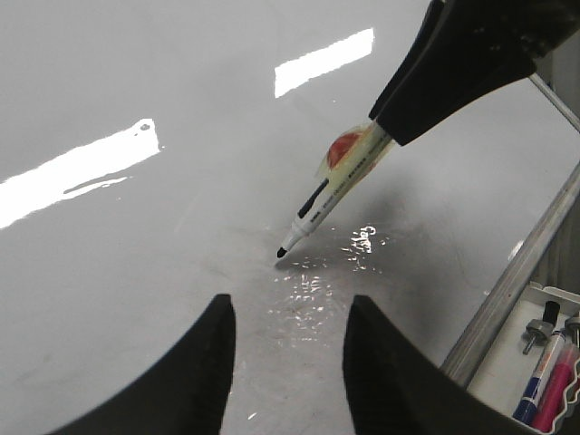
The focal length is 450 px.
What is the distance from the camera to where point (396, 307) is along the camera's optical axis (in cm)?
31.1

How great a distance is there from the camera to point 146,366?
0.733 feet

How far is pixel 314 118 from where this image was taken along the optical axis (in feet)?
1.191

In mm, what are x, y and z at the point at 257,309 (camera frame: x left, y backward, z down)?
(19, -264, 65)

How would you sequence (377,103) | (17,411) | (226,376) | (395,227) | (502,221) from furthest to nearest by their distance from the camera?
(502,221), (395,227), (377,103), (17,411), (226,376)

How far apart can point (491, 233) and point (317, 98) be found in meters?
0.195

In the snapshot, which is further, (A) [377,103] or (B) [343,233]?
(B) [343,233]

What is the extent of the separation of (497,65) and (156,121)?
0.203 metres

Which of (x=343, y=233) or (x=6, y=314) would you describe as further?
(x=343, y=233)

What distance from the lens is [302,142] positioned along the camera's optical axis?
1.131 feet

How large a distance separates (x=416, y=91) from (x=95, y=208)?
18.3cm

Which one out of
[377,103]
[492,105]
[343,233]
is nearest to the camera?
[377,103]

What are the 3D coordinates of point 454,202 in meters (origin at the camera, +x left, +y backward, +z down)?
(-0.144, -0.395, 0.003)

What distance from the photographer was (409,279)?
329 mm

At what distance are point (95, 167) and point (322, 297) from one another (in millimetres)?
159

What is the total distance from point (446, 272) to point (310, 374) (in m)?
0.149

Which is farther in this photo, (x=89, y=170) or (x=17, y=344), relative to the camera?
(x=89, y=170)

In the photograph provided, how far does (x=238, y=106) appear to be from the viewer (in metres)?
0.332

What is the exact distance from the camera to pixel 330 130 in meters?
0.365

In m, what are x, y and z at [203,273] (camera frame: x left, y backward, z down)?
(0.050, -0.260, 0.043)

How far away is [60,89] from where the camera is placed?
0.273m

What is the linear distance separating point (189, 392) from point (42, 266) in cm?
18.6

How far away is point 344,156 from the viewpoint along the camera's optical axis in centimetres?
25.6
